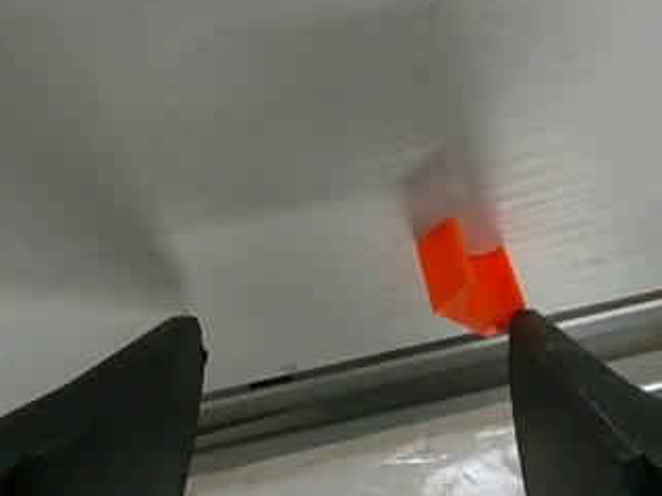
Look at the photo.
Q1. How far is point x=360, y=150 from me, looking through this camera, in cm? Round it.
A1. Approx. 13 cm.

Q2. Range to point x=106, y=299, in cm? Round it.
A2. Approx. 15 cm.

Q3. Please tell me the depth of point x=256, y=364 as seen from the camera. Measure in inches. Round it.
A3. Approx. 7 in.

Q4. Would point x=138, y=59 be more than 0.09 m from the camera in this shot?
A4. Yes.

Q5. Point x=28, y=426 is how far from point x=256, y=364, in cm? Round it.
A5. Approx. 8 cm.

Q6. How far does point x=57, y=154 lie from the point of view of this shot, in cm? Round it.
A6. Approx. 13 cm.

